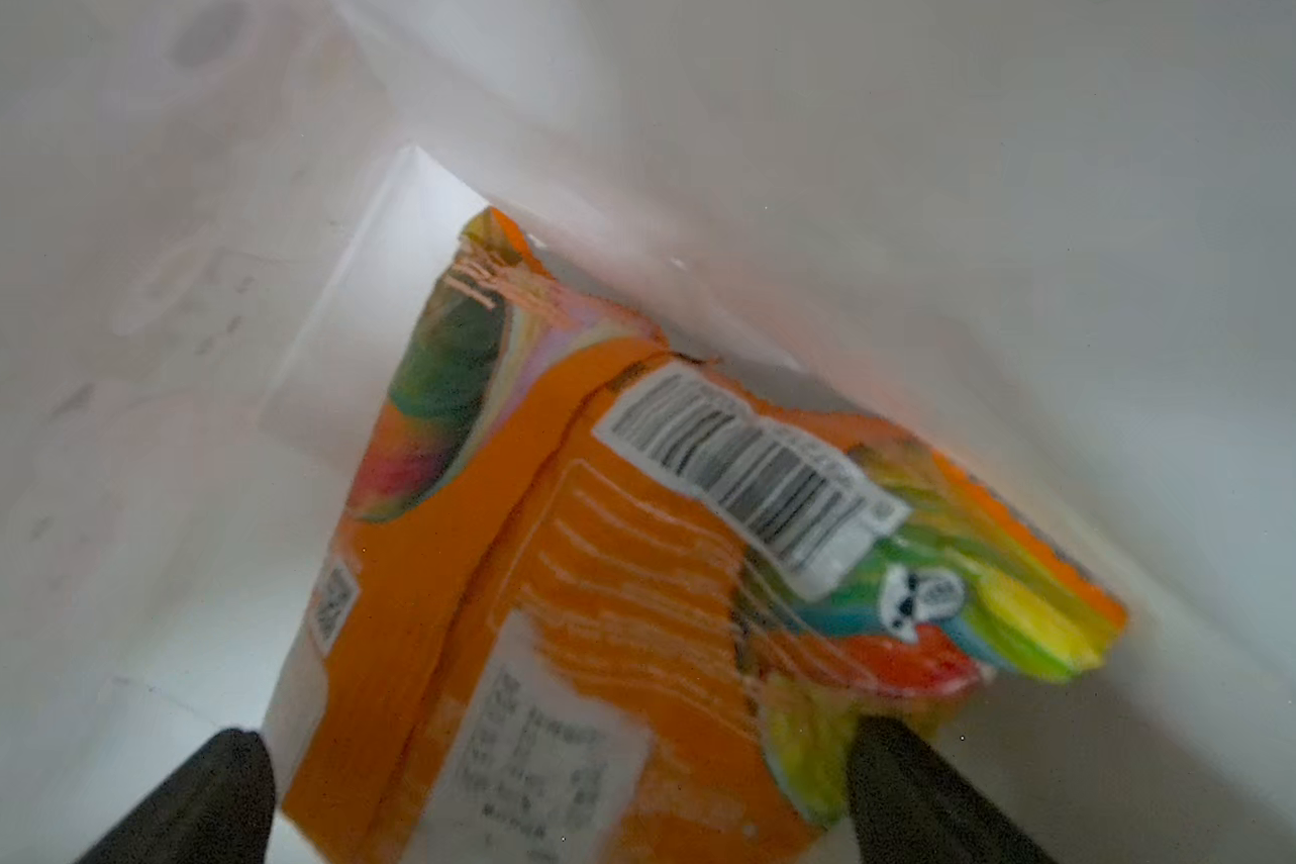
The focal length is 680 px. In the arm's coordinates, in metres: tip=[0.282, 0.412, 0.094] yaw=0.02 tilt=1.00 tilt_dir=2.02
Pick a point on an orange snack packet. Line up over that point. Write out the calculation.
Orange snack packet: at (597, 733)
Where the gripper would land: (553, 755)
Error right in the picture: about 0.010 m
Error up in the picture: about 0.003 m
Picture right, in the arm's axes = (cos(yaw), sin(yaw)) = (cos(0.02), sin(0.02)) = (1.000, 0.020)
Picture up, in the arm's axes = (-sin(yaw), cos(yaw)) = (-0.020, 1.000)
Move = error right * picture right + error up * picture up = 0.010 * (1.000, 0.020) + 0.003 * (-0.020, 1.000) = (0.010, 0.003) m
New position = tip + move = (0.282, 0.412) + (0.010, 0.003) = (0.292, 0.415) m
Distance to move = sqrt(0.010^2 + 0.003^2) = 0.010 m
Lined up before moving (within 0.02 m)? 0.010 < 0.02, so yes
